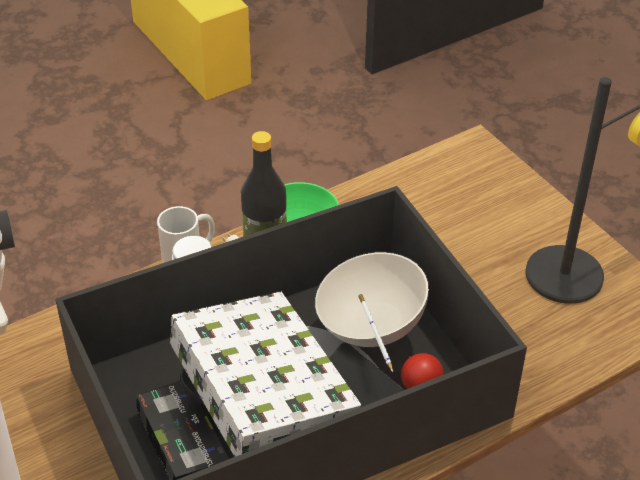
Q: If I'm looking through this camera, how far away is pixel <139, 272>?
A: about 1.88 m
Q: how about the bowl at <383, 293>, is it farther than 4 m from the camera
Reply YES or NO.
A: NO
Q: Does the box at <258, 370> fall at a range of less than 1 m from the camera? Reply YES or NO.
A: NO
Q: Does pixel <25, 134> sit beyond the 1.9 m mark from the camera? Reply YES or NO.
A: YES
Q: Give the 3D distance separating pixel <621, 108> and the bowl at <383, 293>.
A: about 1.76 m
